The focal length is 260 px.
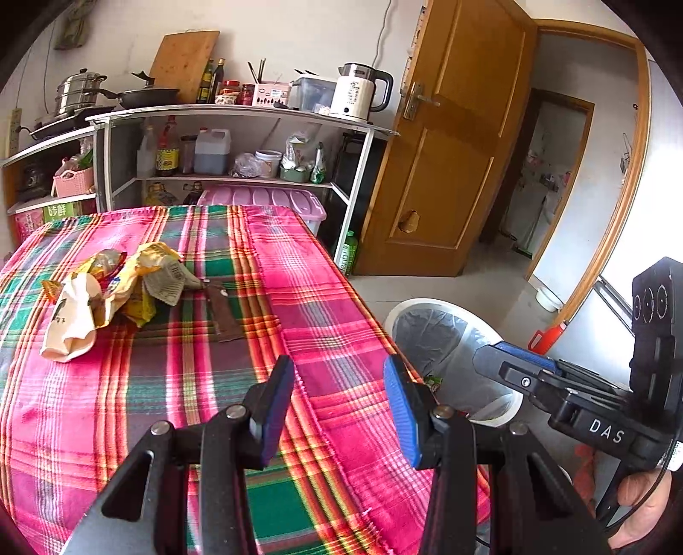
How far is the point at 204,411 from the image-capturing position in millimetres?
158

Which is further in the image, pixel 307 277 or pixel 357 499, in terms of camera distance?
pixel 307 277

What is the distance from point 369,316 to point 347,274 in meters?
0.992

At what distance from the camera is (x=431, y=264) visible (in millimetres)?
1462

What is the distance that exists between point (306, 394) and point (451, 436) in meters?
0.146

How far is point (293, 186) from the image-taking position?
47.74 inches

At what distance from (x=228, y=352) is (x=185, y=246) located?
0.197 m

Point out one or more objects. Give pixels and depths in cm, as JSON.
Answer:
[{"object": "table", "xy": [325, 308], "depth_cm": 28.5}, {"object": "flat brown wrapper", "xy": [224, 314], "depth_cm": 23.7}, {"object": "white bin", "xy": [431, 337], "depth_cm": 45.5}]

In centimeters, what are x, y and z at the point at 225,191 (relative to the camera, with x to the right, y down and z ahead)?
(-50.5, -45.9, 104.0)

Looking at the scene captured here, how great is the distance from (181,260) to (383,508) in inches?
13.12

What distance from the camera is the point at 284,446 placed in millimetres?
154

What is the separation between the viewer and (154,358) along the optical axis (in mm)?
177

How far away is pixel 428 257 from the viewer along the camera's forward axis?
1416mm

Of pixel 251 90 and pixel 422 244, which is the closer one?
pixel 251 90

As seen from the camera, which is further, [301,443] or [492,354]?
[301,443]

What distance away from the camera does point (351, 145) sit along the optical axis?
3.936 ft

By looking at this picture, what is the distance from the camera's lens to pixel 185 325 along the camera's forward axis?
21.5 centimetres

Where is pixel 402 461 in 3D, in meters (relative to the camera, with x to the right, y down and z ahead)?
(0.048, 0.124, 0.162)
